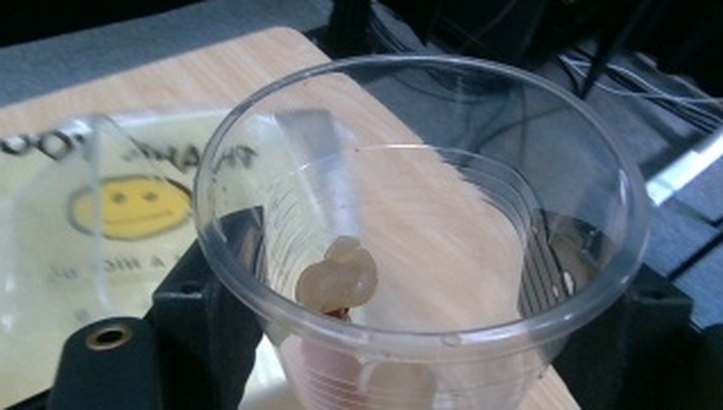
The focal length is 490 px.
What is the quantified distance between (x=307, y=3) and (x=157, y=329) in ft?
5.783

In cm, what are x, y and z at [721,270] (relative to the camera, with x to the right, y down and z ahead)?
(94.6, 17.4, 131.0)

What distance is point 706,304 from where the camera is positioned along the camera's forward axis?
1228 millimetres

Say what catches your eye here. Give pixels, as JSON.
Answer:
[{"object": "clear plastic tub", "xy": [12, 293]}, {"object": "clear plastic cup", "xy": [456, 180]}]

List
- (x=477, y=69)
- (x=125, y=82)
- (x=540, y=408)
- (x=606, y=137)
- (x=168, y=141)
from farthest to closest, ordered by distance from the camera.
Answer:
(x=125, y=82) > (x=540, y=408) > (x=168, y=141) > (x=477, y=69) > (x=606, y=137)

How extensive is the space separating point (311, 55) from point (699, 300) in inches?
46.80

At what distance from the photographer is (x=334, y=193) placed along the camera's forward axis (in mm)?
131

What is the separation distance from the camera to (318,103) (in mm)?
110

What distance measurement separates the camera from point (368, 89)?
0.374 ft

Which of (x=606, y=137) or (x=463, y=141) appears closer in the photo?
(x=606, y=137)

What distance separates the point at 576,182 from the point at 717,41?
2.094 meters

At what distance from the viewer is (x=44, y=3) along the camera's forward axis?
48.45 inches

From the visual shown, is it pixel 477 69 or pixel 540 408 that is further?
pixel 540 408

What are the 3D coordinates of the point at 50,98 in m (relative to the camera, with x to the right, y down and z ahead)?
(-0.289, -0.099, 0.451)

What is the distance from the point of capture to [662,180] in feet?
4.802

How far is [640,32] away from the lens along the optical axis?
1.905 metres

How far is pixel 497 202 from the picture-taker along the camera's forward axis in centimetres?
12.6

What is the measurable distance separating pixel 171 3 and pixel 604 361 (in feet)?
5.237
